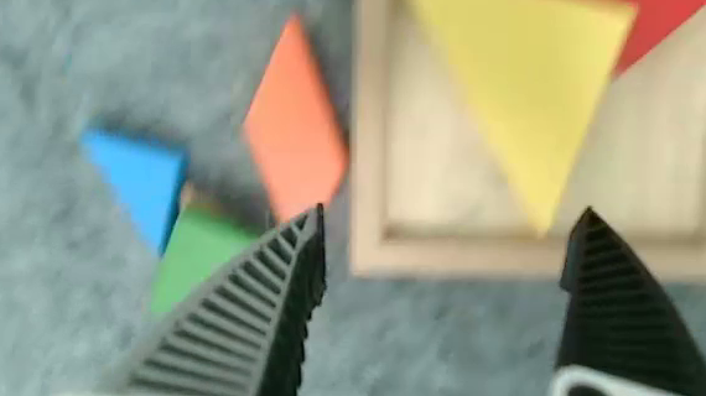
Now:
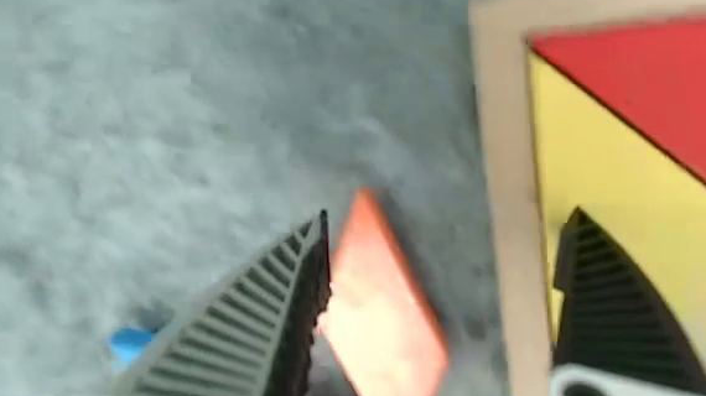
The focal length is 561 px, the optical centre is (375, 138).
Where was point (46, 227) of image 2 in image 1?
[40, 35]
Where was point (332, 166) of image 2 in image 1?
[274, 2]
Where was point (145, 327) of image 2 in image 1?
[111, 130]
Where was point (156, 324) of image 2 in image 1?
[121, 128]
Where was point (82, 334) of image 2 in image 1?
[59, 131]
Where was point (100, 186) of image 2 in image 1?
[89, 3]
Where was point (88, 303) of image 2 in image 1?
[67, 106]
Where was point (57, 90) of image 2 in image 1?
out of view
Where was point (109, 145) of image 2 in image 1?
out of view
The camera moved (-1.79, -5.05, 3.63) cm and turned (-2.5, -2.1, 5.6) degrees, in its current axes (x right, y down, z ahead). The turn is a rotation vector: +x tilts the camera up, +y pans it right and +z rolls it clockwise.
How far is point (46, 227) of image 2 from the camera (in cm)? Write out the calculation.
In image 1: (40, 35)
Lens distortion: small
Corrected for the turn = (40, 35) rotated by (2.5, 2.1, -5.6) degrees = (55, 44)
Shift in y = 44 - 227 = -183 px
Pixels from centre = 44 - 138 = -94 px
Depth = (focal length · move down - pixels from centre · move ahead) / shift = (561 · (-5.05) - (-94) · 3.63) / (-183) = (-2833.05 - (-341.22)) / (-183) = -2491.83 / (-183) = 13.6 cm
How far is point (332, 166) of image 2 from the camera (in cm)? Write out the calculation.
In image 1: (274, 2)
Lens distortion: small
Corrected for the turn = (274, 2) rotated by (2.5, 2.1, -5.6) degrees = (280, -14)
Shift in y = -14 - 166 = -180 px
Pixels from centre = -14 - 138 = -152 px
Depth = (focal length · move down - pixels from centre · move ahead) / shift = (561 · (-5.05) - (-152) · 3.63) / (-180) = (-2833.05 - (-551.76)) / (-180) = -2281.29 / (-180) = 12.7 cm
